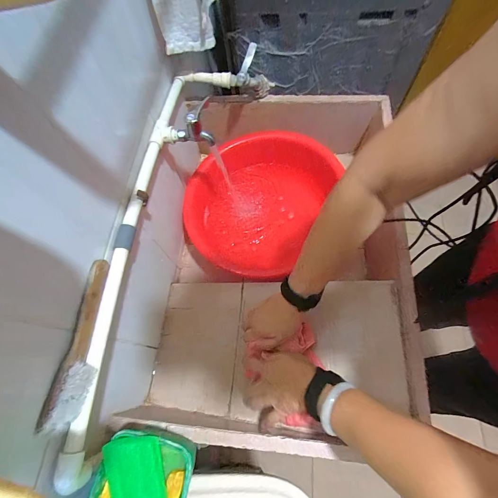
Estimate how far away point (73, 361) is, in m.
0.34
